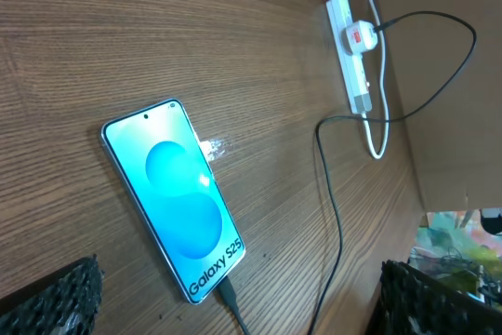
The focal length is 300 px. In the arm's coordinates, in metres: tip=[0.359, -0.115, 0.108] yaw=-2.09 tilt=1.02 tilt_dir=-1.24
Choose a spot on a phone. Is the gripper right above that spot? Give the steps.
Phone: at (150, 140)
Where the gripper would land: (89, 257)
Error right in the image ≈ 0.027 m
Error up in the image ≈ 0.079 m
Image right, in the arm's axes = (cos(yaw), sin(yaw)) = (cos(-2.09), sin(-2.09)) = (-0.496, -0.868)
Image up, in the arm's axes = (-sin(yaw), cos(yaw)) = (0.868, -0.496)
Move = error right × image right + error up × image up = 0.027 × (-0.496, -0.868) + 0.079 × (0.868, -0.496) = (0.055, -0.063) m
Goal = tip + move = (0.359, -0.115) + (0.055, -0.063) = (0.414, -0.178) m
Distance to move = √(0.055² + (-0.063)²) = 0.084 m
Lined up (within 0.02 m)? 0.084 ≥ 0.02, so no
